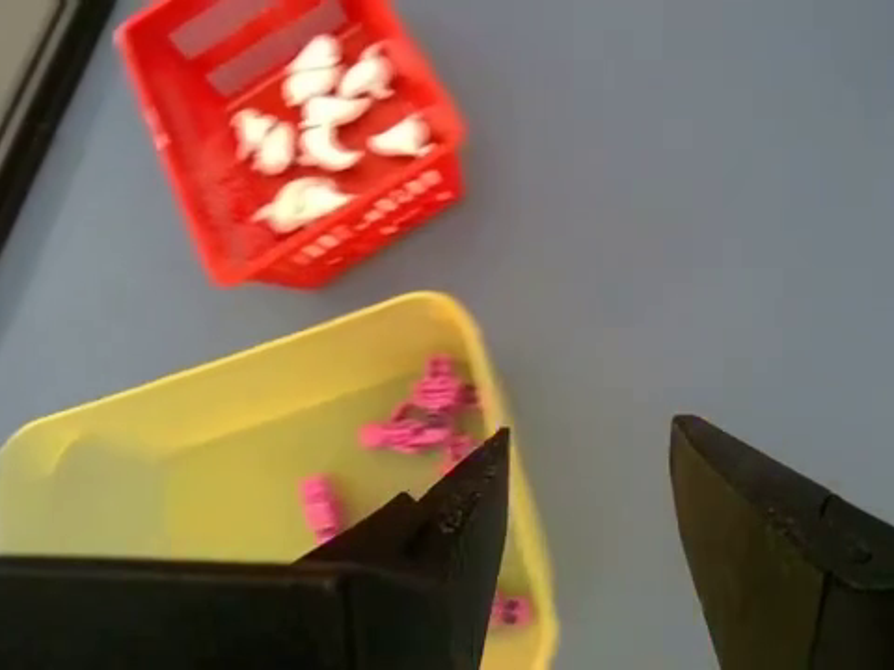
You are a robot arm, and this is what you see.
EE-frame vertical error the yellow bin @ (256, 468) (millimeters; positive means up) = -88
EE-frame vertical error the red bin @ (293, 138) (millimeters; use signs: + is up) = +48
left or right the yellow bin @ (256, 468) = left
